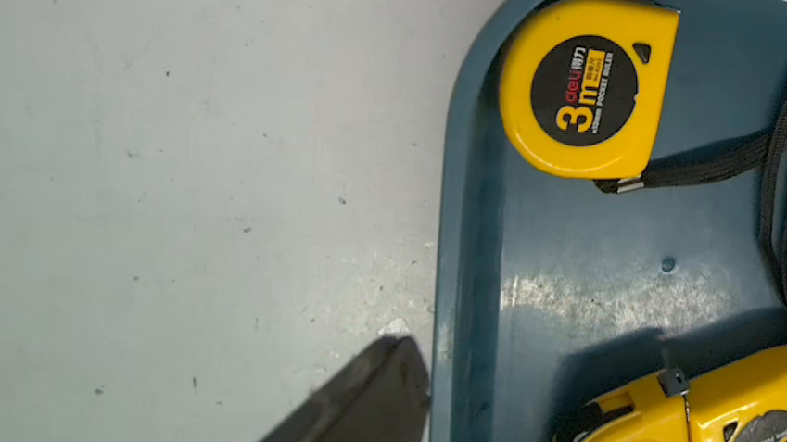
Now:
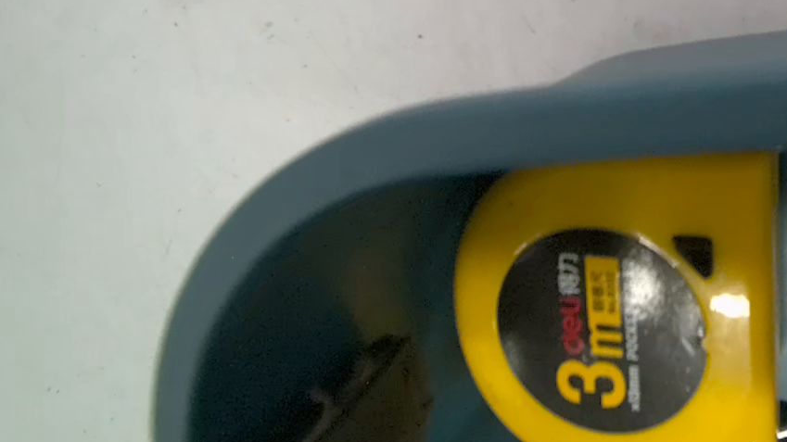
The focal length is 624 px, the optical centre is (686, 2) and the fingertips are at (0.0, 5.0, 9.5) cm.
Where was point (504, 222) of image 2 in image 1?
[549, 29]
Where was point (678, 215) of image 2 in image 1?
[638, 33]
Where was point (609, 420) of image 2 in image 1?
[578, 138]
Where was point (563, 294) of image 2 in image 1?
[572, 69]
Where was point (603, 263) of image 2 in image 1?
[597, 54]
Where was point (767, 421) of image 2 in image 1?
[650, 146]
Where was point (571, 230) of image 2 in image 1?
[585, 35]
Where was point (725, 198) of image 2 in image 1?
[660, 27]
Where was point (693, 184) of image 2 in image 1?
[647, 19]
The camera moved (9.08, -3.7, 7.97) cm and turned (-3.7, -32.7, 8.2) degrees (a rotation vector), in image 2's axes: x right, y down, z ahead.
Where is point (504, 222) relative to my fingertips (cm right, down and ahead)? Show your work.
Match in image 1: (549, 29)
Lens distortion: small
With the camera's turn undone = (549, 29) rotated by (3.7, 32.7, -8.2) degrees = (918, -19)
Disparity in x = 918 − 504 = 414 px
Pixels from centre = 918 − 686 = 232 px
Depth = (focal length × move right − pixels from centre × move ahead) ÷ disparity = (624 × 9.08 − 232 × 7.97) ÷ 414 = (5665.92 − 1849.04) ÷ 414 = 3816.88 ÷ 414 = 9.2 cm
Right of the camera ≈ -2.7 cm
Down from the camera ≈ 3.1 cm
Offset = (right, down, depth) − fingertips = (-2.7, 3.1, 9.2) − (0.0, 5.0, 9.5) = (-2.7, -1.9, -0.3) cm
If I closed now, would that point be between the fingertips? no
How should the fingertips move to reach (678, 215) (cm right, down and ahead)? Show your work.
Match in image 1: (638, 33)
Lens distortion: small
With the camera's turn undone = (638, 33) rotated by (3.7, 32.7, -8.2) degrees = (1023, -28)
Disparity in x = 1023 − 678 = 345 px
Pixels from centre = 1023 − 686 = 337 px
Depth = (focal length × move right − pixels from centre × move ahead) ÷ disparity = (624 × 9.08 − 337 × 7.97) ÷ 345 = (5665.92 − 2685.89) ÷ 345 = 2980.03 ÷ 345 = 8.6 cm
Right of the camera = (x − centre x) × depth ÷ focal length = (678 − 686) × 8.6 ÷ 624 = -0.1 cm
Down from the camera = (y − centre y) × depth ÷ focal length = (215 − 2) × 8.6 ÷ 624 = 2.9 cm
Offset = (right, down, depth) − fingertips = (-0.1, 2.9, 8.6) − (0.0, 5.0, 9.5) = (-0.1, -2.1, -0.9) cm
If I closed now, would that point be between the fingertips? no
